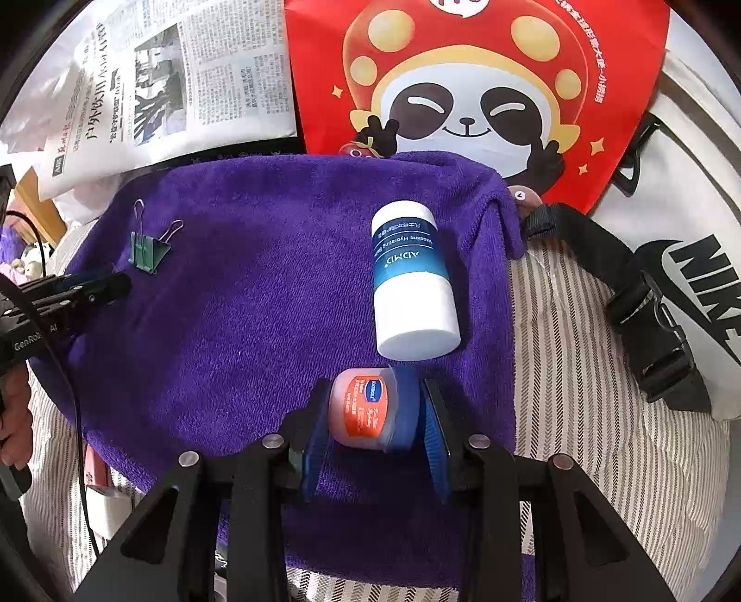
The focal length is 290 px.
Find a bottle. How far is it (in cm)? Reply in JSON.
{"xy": [412, 297], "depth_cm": 11.2}
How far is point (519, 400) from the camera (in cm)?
12.7
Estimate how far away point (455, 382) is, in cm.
12.5
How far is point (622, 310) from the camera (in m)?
0.134
